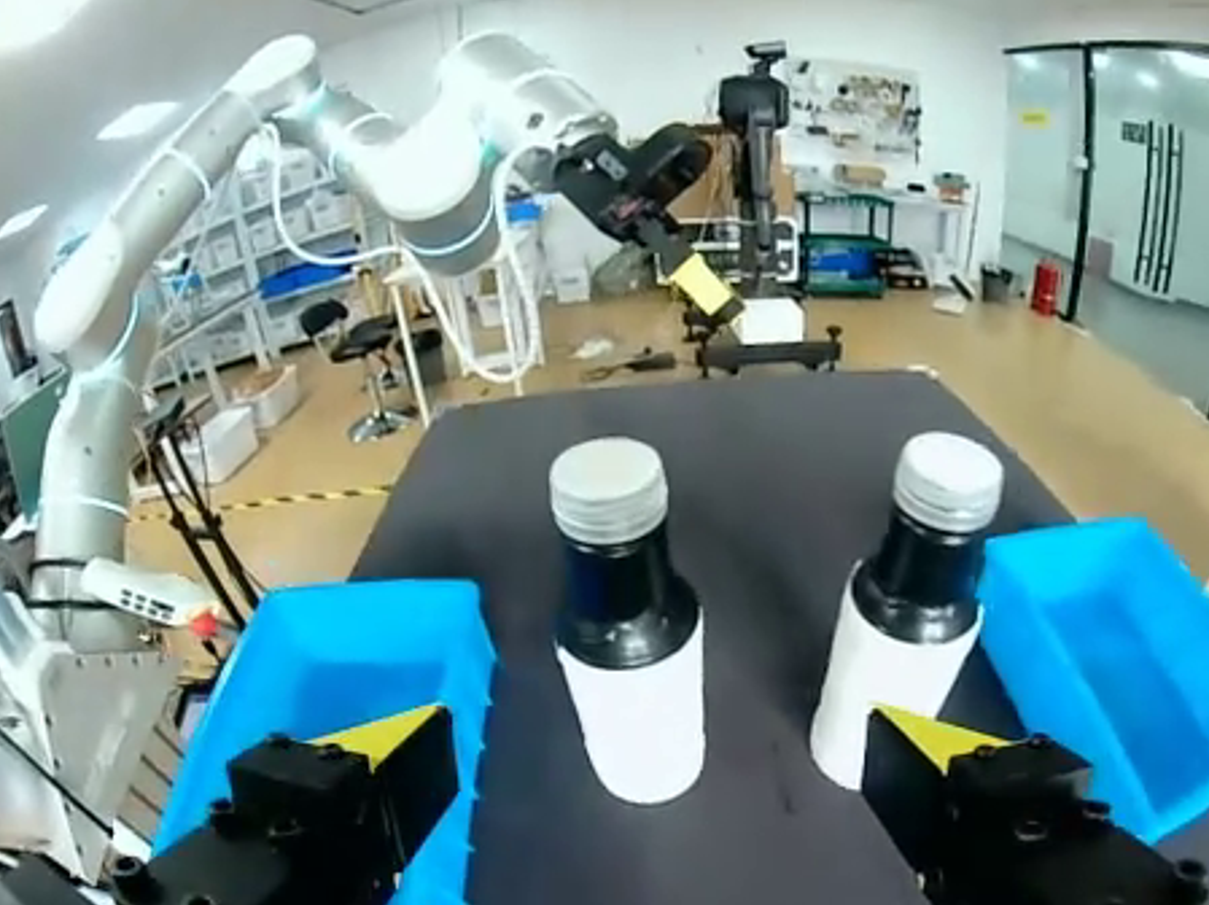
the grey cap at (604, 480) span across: 37 mm
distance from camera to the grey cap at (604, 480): 183 mm
